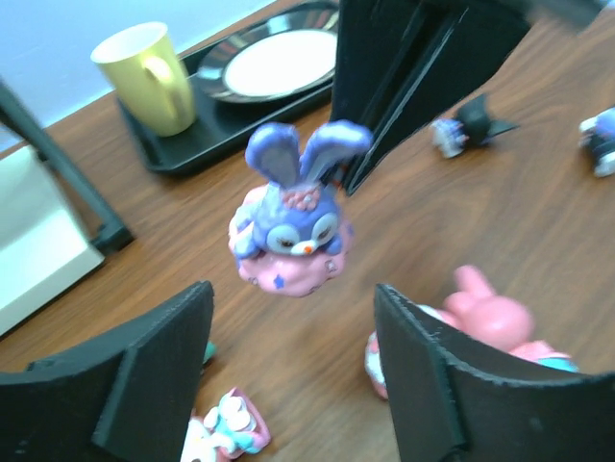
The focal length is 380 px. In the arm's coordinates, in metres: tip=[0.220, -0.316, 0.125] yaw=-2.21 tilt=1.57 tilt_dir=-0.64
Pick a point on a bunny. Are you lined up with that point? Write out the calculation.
Bunny: pixel (295, 220)
Going straight down, the gripper lands at: (341, 392)
Offset right in the picture ~ 0.008 m (as if seen from straight overhead; perspective puts the point's pixel left of the landing spot)
Offset up in the picture ~ 0.015 m
Picture right, in the arm's axes = (cos(yaw), sin(yaw)) = (cos(-2.21), sin(-2.21)) = (-0.597, -0.803)
Picture up, in the arm's axes = (-sin(yaw), cos(yaw)) = (0.803, -0.597)
Move = offset right * picture right + offset up * picture up = 0.008 * (-0.597, -0.803) + 0.015 * (0.803, -0.597) = (0.007, -0.015) m
Target = tip + move = (0.220, -0.316) + (0.007, -0.015) = (0.227, -0.331) m
Distance to move = sqrt(0.007**2 + (-0.015)**2) = 0.017 m
Lined up (within 0.02 m)? 0.017 < 0.02, so yes
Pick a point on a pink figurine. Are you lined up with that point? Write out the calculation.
Pink figurine: pixel (492, 318)
Going straight down, the gripper lands at: (341, 392)
Offset right in the picture ~ 0.091 m
Offset up in the picture ~ 0.019 m
Picture right, in the arm's axes = (cos(yaw), sin(yaw)) = (cos(-2.21), sin(-2.21)) = (-0.597, -0.803)
Picture up, in the arm's axes = (-sin(yaw), cos(yaw)) = (0.803, -0.597)
Move = offset right * picture right + offset up * picture up = 0.091 * (-0.597, -0.803) + 0.019 * (0.803, -0.597) = (-0.039, -0.084) m
Target = tip + move = (0.220, -0.316) + (-0.039, -0.084) = (0.181, -0.400) m
Distance to move = sqrt((-0.039)**2 + (-0.084)**2) = 0.093 m
Lined up (within 0.02 m)? 0.093 >= 0.02, so no
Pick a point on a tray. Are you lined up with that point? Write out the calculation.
Tray: pixel (223, 127)
Going straight down, the gripper lands at: (341, 392)
Offset right in the picture ~ -0.117 m
Offset up in the picture ~ 0.304 m
Picture right, in the arm's axes = (cos(yaw), sin(yaw)) = (cos(-2.21), sin(-2.21)) = (-0.597, -0.803)
Picture up, in the arm's axes = (-sin(yaw), cos(yaw)) = (0.803, -0.597)
Move = offset right * picture right + offset up * picture up = -0.117 * (-0.597, -0.803) + 0.304 * (0.803, -0.597) = (0.314, -0.088) m
Target = tip + move = (0.220, -0.316) + (0.314, -0.088) = (0.534, -0.404) m
Distance to move = sqrt(0.314**2 + (-0.088)**2) = 0.326 m
Lined up (within 0.02 m)? 0.326 >= 0.02, so no
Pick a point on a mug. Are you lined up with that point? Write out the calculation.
Mug: pixel (137, 60)
Going straight down, the gripper lands at: (341, 392)
Offset right in the picture ~ -0.166 m
Offset up in the picture ~ 0.295 m
Picture right, in the arm's axes = (cos(yaw), sin(yaw)) = (cos(-2.21), sin(-2.21)) = (-0.597, -0.803)
Picture up, in the arm's axes = (-sin(yaw), cos(yaw)) = (0.803, -0.597)
Move = offset right * picture right + offset up * picture up = -0.166 * (-0.597, -0.803) + 0.295 * (0.803, -0.597) = (0.336, -0.043) m
Target = tip + move = (0.220, -0.316) + (0.336, -0.043) = (0.556, -0.359) m
Distance to move = sqrt(0.336**2 + (-0.043)**2) = 0.339 m
Lined up (within 0.02 m)? 0.339 >= 0.02, so no
